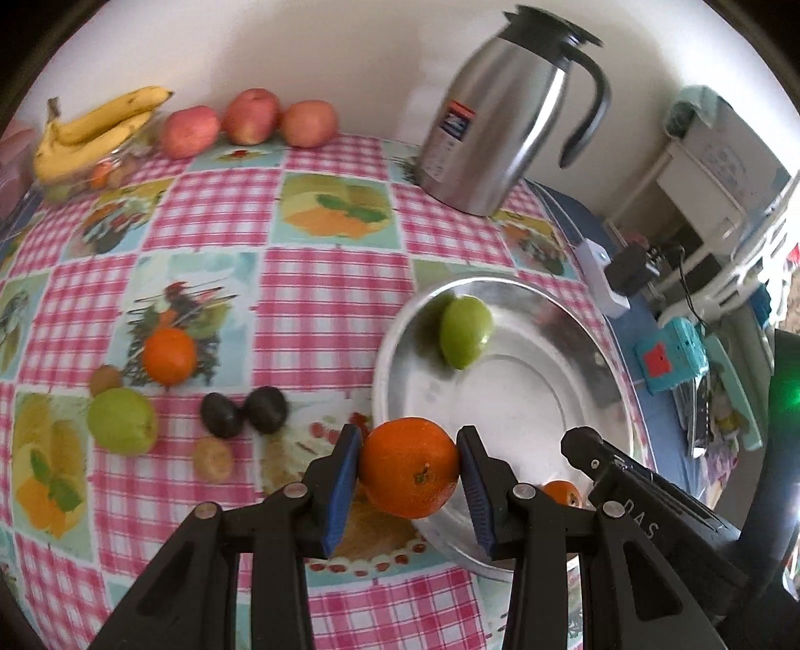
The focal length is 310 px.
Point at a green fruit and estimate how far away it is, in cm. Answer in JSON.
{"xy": [468, 326], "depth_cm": 20.8}
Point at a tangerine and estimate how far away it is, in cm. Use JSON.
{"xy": [409, 457], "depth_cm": 10.0}
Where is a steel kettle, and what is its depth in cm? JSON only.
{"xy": [501, 107], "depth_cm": 22.1}
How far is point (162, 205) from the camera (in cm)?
20.5
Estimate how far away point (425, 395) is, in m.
0.21
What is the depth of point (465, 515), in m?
0.18
